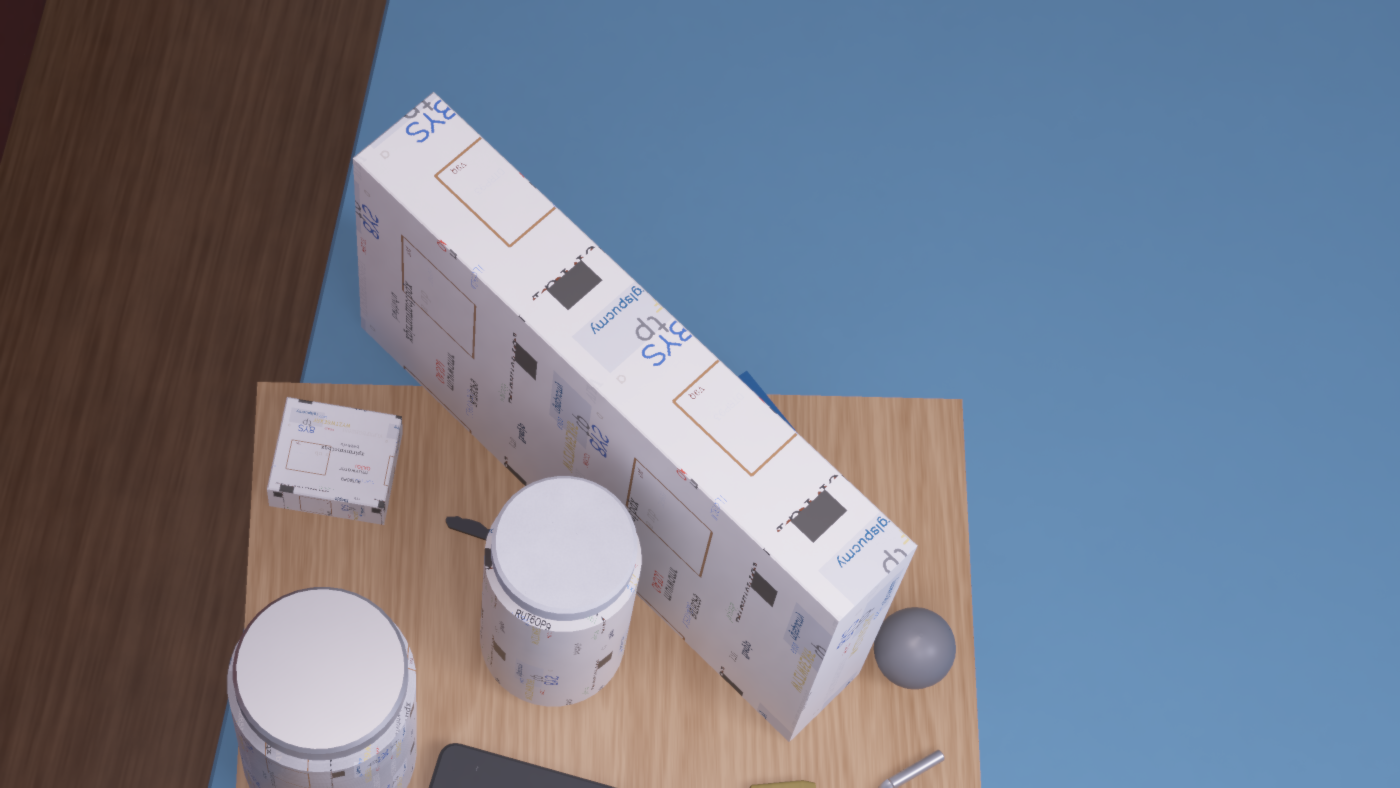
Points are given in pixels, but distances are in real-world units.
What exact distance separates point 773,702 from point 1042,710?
150mm

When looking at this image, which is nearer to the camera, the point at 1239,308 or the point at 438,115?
the point at 438,115

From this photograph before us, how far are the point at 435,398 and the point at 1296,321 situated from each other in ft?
1.586

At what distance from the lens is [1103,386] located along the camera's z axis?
1615mm

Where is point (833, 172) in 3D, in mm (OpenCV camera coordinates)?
(75, -125, 1652)

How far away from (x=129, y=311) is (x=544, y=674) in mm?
947

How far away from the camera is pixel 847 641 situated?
1408mm

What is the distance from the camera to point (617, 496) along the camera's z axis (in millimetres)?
1455

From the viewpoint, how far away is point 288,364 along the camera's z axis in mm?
2300

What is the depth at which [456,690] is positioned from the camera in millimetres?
1515

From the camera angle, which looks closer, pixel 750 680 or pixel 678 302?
pixel 750 680

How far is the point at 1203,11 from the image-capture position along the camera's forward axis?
5.623 feet

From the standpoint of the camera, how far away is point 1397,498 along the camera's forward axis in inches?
63.14

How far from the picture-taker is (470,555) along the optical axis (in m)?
1.544

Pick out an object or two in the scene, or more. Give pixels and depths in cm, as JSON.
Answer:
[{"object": "ball", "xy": [914, 648], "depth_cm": 150.2}, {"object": "box", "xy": [335, 461], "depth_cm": 153.0}]

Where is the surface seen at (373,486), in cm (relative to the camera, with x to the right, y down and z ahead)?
(-17.0, 4.8, 152.6)

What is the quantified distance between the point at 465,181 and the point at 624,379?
127mm

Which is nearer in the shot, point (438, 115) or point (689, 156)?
point (438, 115)
